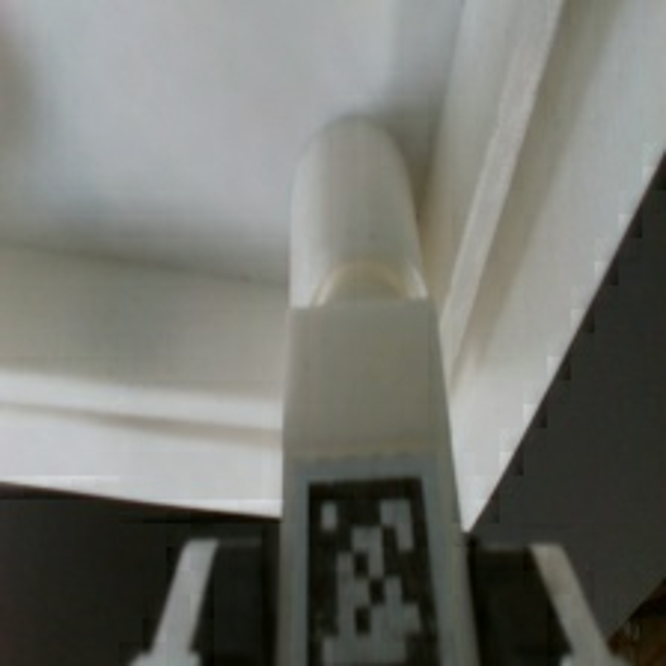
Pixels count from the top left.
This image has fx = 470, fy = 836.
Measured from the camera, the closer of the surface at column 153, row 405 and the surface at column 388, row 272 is the surface at column 388, row 272.
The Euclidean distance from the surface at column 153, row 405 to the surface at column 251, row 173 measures 4 centimetres.
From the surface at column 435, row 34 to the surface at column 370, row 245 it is 4 centimetres.
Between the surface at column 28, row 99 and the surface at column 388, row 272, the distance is 9 centimetres.
